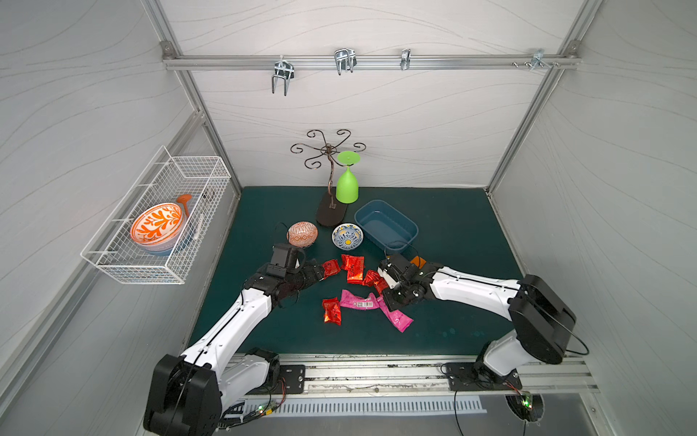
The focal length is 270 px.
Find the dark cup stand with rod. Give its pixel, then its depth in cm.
(330, 213), 113.8 cm
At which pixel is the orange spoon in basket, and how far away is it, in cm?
(184, 198), 76.3 cm
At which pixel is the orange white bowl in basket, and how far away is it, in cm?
(155, 229), 65.0 cm
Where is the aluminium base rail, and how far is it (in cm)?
(335, 376), 76.5 cm
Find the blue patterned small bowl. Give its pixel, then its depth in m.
(345, 235), 1.066 m
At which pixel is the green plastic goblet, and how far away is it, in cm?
(346, 189), 92.6 cm
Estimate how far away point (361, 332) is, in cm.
83.8
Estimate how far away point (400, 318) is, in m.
0.83
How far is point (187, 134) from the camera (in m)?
0.85
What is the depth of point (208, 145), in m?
1.03
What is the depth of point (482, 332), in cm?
83.7
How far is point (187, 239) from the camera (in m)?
0.62
